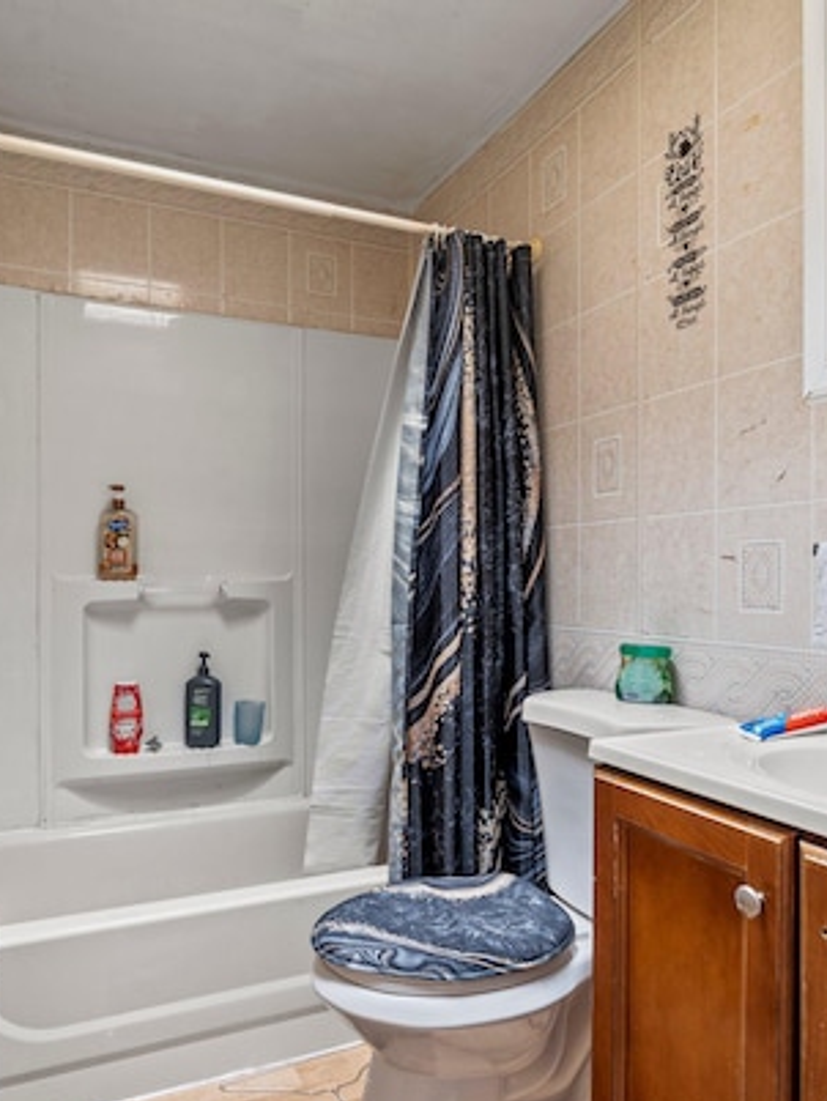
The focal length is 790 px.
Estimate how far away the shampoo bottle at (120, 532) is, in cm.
231.6
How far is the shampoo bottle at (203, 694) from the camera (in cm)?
242.4
